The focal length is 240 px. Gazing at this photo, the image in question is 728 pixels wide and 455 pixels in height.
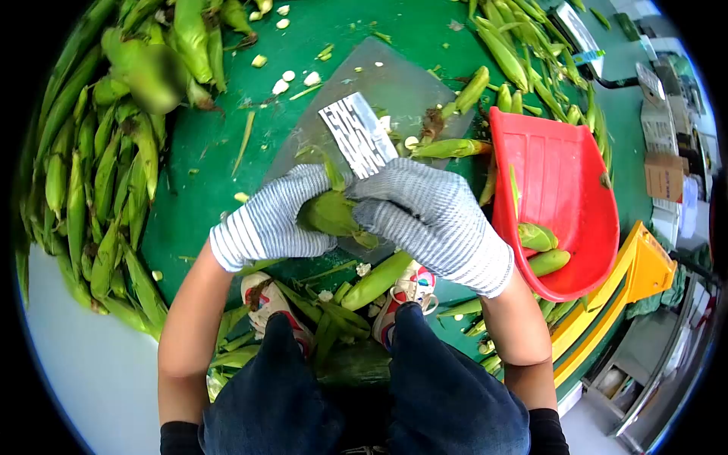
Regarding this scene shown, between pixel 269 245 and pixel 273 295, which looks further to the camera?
pixel 273 295

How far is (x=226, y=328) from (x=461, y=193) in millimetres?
541

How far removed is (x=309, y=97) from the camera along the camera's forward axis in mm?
407

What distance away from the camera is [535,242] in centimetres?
46.2

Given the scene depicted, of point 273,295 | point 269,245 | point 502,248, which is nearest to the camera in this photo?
point 502,248

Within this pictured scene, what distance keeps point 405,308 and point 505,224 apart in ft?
0.800

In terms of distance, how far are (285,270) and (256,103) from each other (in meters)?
0.362

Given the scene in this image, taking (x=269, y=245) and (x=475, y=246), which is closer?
(x=475, y=246)

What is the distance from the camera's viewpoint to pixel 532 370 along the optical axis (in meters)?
0.203

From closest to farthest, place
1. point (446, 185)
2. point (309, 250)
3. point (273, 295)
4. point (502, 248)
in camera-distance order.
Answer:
point (446, 185), point (502, 248), point (309, 250), point (273, 295)

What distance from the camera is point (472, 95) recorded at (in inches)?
17.07

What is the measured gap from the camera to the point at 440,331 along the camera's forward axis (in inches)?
20.61

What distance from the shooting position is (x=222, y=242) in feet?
0.609

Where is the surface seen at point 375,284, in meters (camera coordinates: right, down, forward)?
(0.006, 0.113, 0.453)

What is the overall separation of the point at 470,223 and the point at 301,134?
38.1 centimetres

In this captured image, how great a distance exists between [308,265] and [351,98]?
1.183 ft

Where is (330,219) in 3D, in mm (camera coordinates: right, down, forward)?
(-35, -7, 195)

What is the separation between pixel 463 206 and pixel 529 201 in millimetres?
545

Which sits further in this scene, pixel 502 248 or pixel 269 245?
pixel 269 245

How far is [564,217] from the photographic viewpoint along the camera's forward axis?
568 millimetres

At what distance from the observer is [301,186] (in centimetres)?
20.1

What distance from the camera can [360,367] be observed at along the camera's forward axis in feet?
1.427

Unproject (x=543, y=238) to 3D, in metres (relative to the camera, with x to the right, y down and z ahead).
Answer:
(0.430, 0.026, 0.469)
